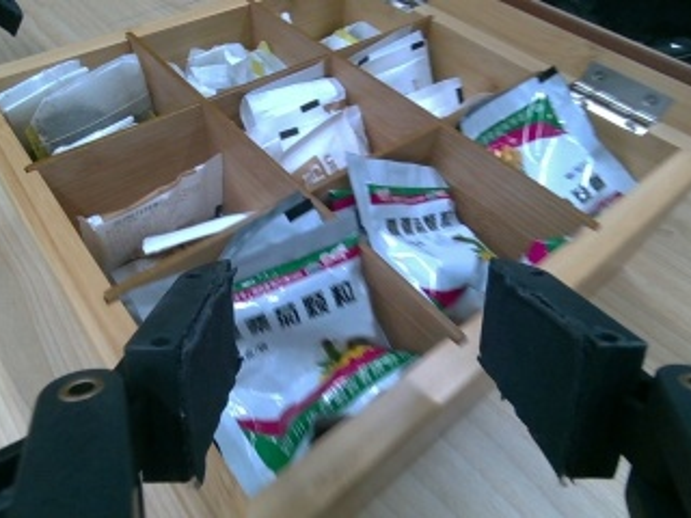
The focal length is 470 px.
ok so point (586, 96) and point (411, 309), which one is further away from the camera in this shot Point (586, 96)
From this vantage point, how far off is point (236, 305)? Around 136 mm
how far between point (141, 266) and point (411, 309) Around 124 mm
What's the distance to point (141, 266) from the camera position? Around 200 mm
